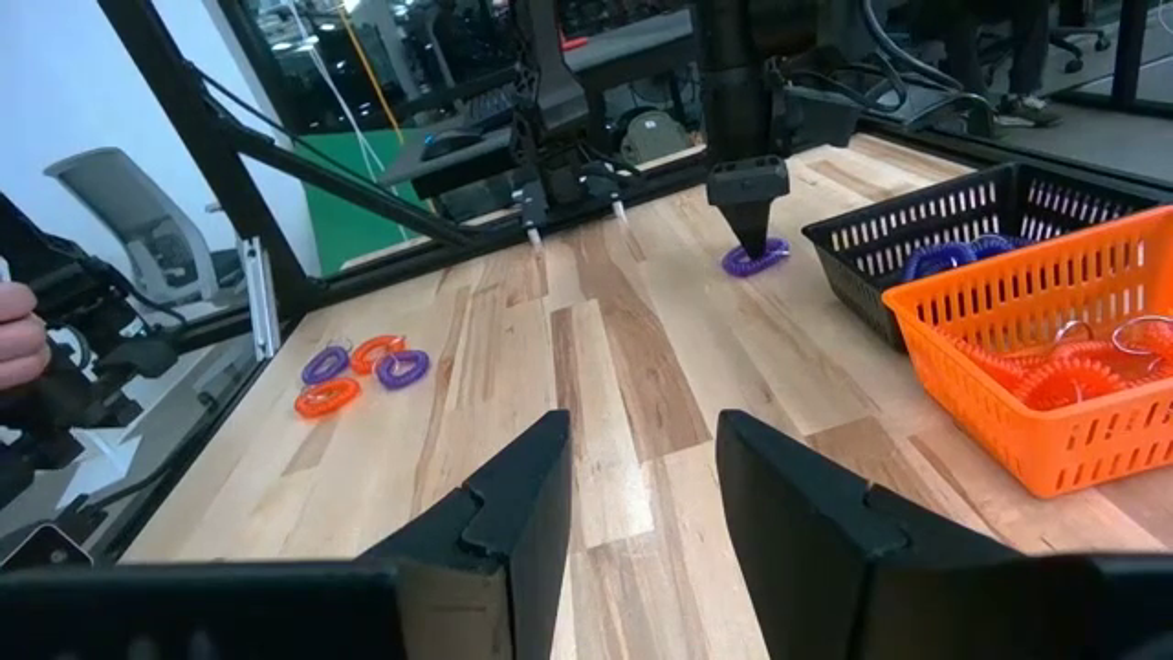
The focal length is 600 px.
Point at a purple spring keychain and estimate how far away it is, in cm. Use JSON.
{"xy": [396, 378], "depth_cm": 50.1}
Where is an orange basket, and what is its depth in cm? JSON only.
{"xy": [1093, 275], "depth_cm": 30.4}
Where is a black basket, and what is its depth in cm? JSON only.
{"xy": [1016, 200], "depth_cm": 39.6}
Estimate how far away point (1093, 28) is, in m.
2.962
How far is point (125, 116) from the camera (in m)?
2.776
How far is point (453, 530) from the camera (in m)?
0.063
